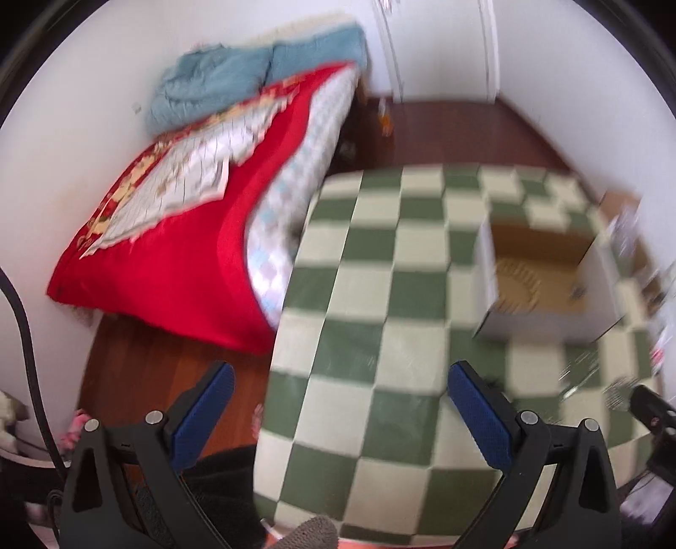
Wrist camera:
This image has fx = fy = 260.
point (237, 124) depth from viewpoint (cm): 82.9
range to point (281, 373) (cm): 29.5
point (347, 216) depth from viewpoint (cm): 41.3
